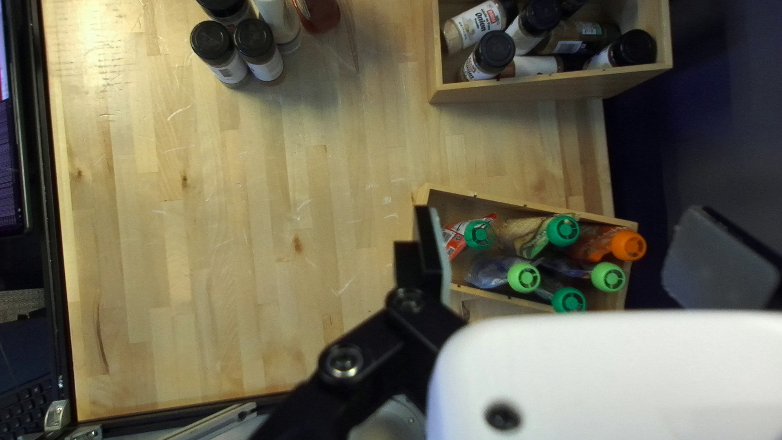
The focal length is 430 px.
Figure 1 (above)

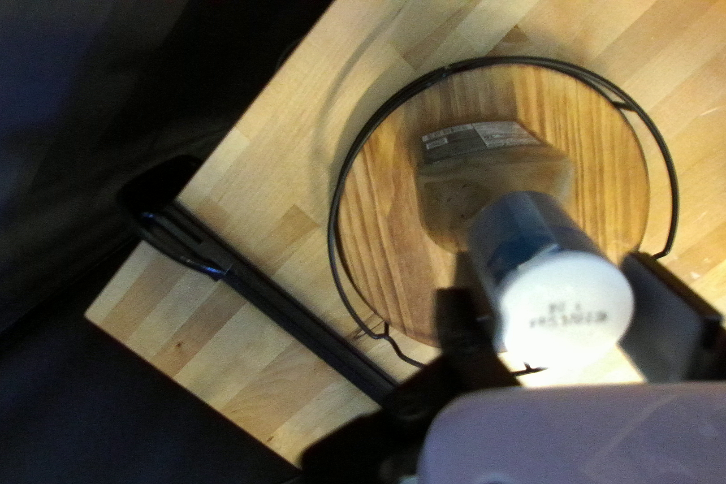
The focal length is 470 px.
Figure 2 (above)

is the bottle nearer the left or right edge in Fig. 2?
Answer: right
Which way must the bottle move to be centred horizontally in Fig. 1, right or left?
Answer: right
